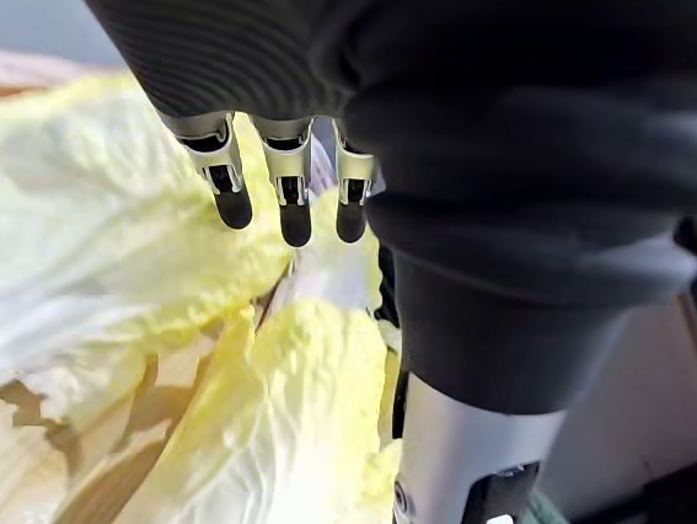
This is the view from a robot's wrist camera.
Relative to the camera, the point at (178, 59) sits at a depth of 88 millimetres.
Relative to the camera, the point at (595, 369) sits at a depth of 64 millimetres.
Relative to the camera, the point at (461, 297) sits at a depth of 62 millimetres.
Relative to the camera, the point at (542, 238) sits at a depth of 53 millimetres.
Relative to the camera, the point at (660, 5) sits at a depth of 42 millimetres.
